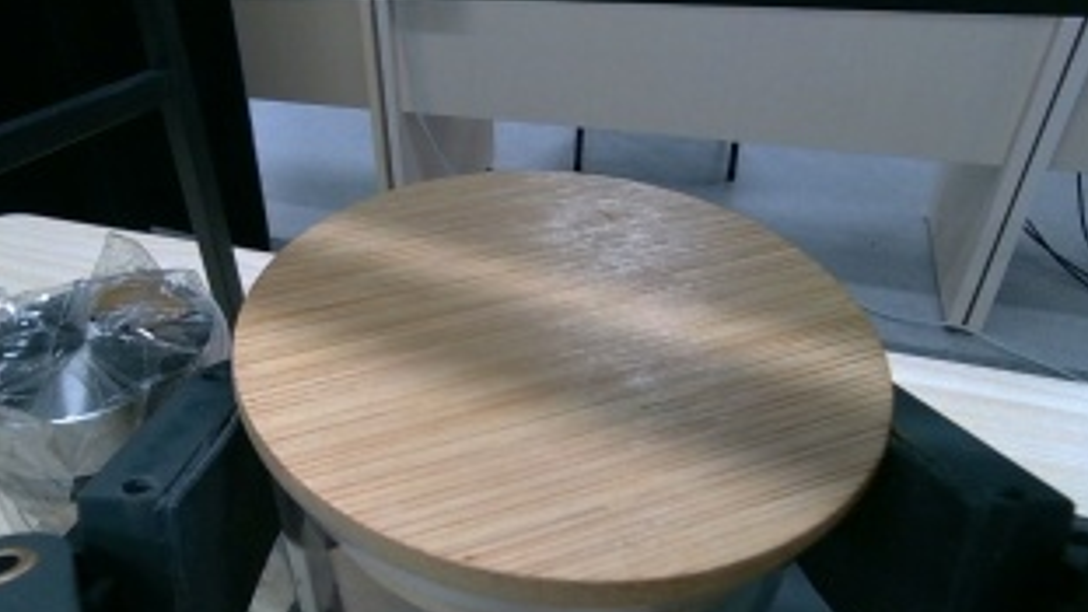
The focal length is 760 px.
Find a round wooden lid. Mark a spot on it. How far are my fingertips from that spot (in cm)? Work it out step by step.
Where the fingertips would meet: pixel (517, 394), depth ≈ 11.2 cm
Round wooden lid: pixel (557, 365), depth ≈ 6.5 cm
Forward = object depth - fingertip depth = 6.5 - 11.2 = -4.7 cm
Right of the fingertips ≈ 0.0 cm
Down from the fingertips ≈ -0.5 cm
Straight-line distance = sqrt(forward^2 + right^2 + down^2) = sqrt((-4.7)^2 + 0.0^2 + (-0.5)^2) = 4.7 cm
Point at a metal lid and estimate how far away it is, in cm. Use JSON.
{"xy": [68, 365], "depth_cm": 15.0}
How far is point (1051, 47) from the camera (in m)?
1.171
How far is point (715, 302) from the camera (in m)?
0.071
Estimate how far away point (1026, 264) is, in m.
1.620
